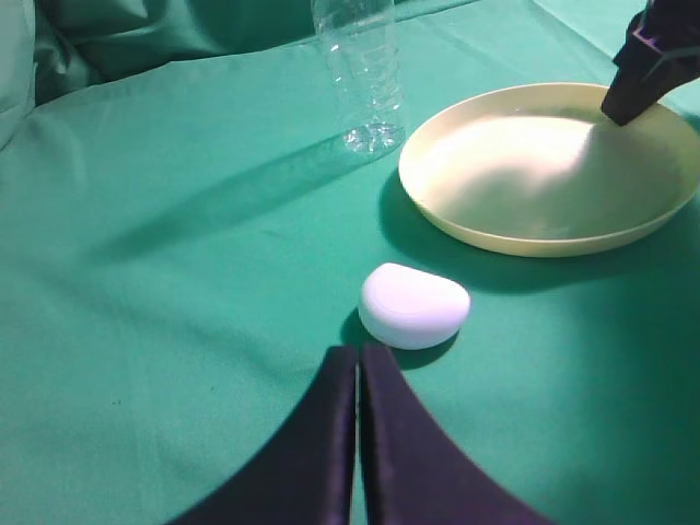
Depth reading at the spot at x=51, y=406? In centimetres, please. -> 32.7
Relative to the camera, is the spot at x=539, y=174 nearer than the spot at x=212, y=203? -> yes
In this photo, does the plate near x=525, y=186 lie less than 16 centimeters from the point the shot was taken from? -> no
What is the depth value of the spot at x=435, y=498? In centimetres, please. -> 6.4
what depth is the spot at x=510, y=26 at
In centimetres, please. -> 55.3
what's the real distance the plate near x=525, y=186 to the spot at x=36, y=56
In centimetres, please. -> 60.8
